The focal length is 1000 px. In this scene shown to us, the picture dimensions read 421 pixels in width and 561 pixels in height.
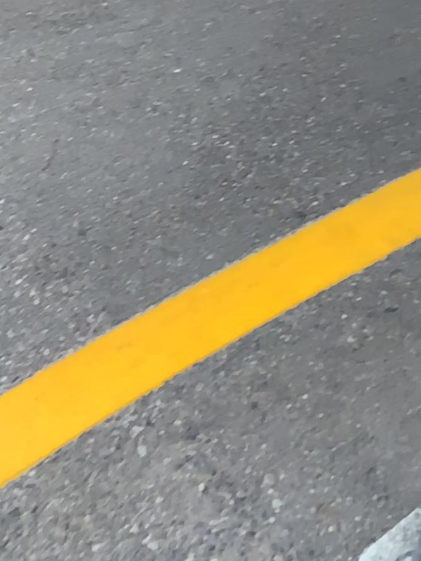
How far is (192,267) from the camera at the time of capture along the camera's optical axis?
1.96 m

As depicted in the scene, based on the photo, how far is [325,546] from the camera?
1508mm

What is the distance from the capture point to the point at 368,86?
2496 millimetres

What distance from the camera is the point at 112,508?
1.54m

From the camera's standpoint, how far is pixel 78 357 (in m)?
1.77

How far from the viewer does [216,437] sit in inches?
65.0

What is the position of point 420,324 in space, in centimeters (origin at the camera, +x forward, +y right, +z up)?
(187, 38, -8)

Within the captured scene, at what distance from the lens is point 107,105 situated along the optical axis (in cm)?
238

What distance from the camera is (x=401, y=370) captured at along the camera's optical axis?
177cm

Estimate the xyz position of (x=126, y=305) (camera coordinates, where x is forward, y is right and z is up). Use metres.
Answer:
(1.87, -0.16, -0.04)

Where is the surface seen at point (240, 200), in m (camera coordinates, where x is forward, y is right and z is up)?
(2.12, 0.06, 0.17)

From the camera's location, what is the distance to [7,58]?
254cm
